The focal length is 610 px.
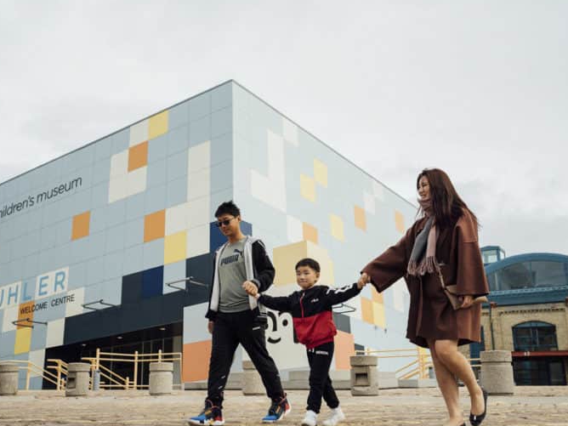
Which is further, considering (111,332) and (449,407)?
(111,332)

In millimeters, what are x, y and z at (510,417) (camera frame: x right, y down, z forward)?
(2253, 2039, 6070)

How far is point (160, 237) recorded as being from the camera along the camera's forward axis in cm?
2645

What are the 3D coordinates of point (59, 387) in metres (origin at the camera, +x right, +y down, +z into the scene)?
(-9.03, 7.00, 24.24)

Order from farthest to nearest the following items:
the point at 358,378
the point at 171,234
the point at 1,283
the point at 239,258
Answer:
the point at 1,283
the point at 171,234
the point at 358,378
the point at 239,258

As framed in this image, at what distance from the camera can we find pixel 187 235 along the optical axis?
25.7 meters

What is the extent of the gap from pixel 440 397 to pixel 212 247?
49.3ft

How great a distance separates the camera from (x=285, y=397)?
229 inches

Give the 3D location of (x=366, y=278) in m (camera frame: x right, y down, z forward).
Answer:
(0.67, 0.54, 5.03)

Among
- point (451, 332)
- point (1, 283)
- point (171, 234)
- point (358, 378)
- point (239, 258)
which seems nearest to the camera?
point (451, 332)

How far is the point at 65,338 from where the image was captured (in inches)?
1105

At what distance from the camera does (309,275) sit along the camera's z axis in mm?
5392

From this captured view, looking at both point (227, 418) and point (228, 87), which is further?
point (228, 87)

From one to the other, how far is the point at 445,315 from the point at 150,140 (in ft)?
83.9

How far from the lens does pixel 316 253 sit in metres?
19.9

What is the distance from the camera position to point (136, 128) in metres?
29.6

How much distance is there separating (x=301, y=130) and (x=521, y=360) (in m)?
18.9

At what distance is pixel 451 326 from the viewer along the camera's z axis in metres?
4.58

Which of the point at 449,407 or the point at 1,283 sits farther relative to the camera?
the point at 1,283

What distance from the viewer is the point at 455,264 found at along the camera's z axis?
471 cm

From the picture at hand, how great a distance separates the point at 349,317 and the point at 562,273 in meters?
18.1

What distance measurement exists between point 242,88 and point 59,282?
12.9 m

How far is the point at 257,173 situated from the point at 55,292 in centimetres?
1196
